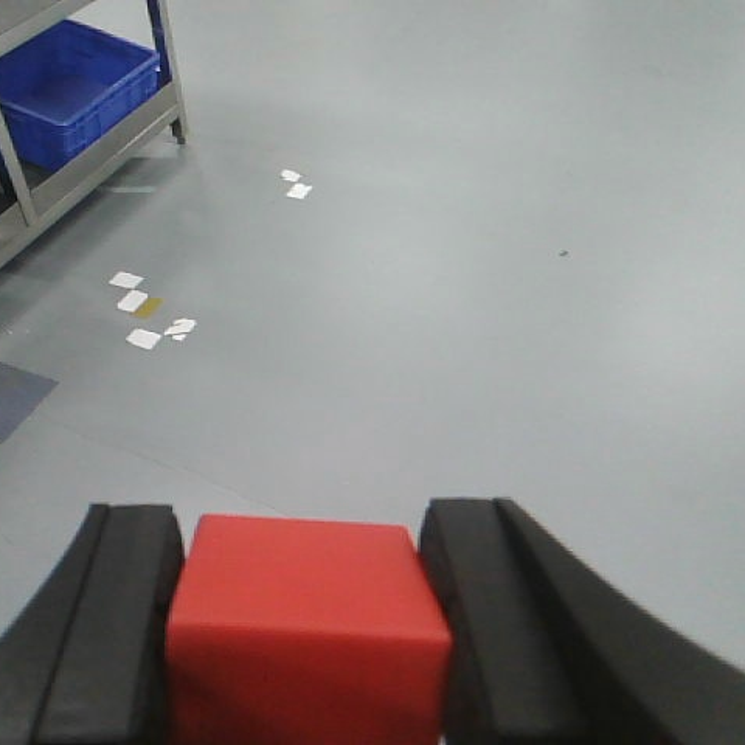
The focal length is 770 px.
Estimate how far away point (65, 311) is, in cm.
169.3
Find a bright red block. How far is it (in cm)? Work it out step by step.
Pixel: (309, 627)
Edges: (166, 629), (449, 629)
Apparent size = 449 - 166 = 283 px
True size ≈ 3.6 cm
Distance from the camera = focal length * true size / apparent size = 770 * 3.6 / 283 = 9.8 cm
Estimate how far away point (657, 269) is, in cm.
161.5
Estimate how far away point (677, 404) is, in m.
1.35
